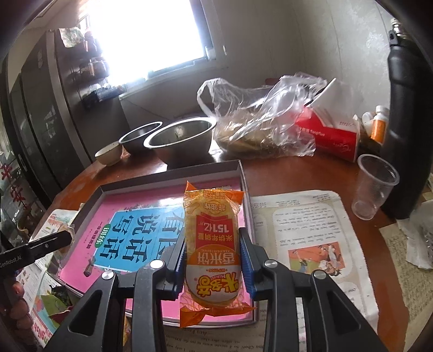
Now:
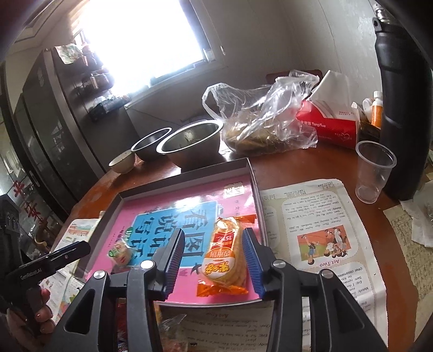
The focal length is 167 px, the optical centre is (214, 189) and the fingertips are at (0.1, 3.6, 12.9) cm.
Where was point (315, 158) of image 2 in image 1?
[311, 167]
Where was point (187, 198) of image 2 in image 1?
[171, 198]
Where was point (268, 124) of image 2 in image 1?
[265, 127]
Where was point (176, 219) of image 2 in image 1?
[156, 220]
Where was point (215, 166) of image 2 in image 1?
[204, 166]
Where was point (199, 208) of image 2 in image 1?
[182, 210]
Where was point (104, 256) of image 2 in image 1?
[79, 253]
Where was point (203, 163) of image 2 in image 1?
[191, 161]
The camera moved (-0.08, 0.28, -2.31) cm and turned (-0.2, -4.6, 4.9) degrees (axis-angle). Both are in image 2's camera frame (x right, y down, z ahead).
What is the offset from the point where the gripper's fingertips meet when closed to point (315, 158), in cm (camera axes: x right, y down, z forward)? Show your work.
In image 1: (311, 167)
Lens distortion: too large to triangulate
Depth: about 28.0 cm
Right of the camera: about 19.8 cm
Down from the camera: about -6.1 cm
Offset = (right, down, depth) - fingertips = (19.8, -6.1, 28.0) - (0.1, 3.6, 12.9) = (19.7, -9.7, 15.1) cm
Between the fingers? no
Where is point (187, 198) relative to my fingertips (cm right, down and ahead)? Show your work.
In image 1: (171, 198)
Lens distortion: small
Corrected for the turn = (171, 198) rotated by (0.2, 4.6, -4.9) degrees = (186, 200)
Disparity in y = 200 - 198 = 2 px, too small to triangulate
Depth: about 29.1 cm
Right of the camera = (x - centre x) * depth / focal length = (187 - 214) * 29.1 / 167 = -4.7 cm
Down from the camera = (y - centre y) * depth / focal length = (198 - 189) * 29.1 / 167 = 1.6 cm
Offset = (right, down, depth) - fingertips = (-4.7, 1.6, 29.1) - (0.1, 3.6, 12.9) = (-4.8, -2.0, 16.2) cm
Between the fingers? no
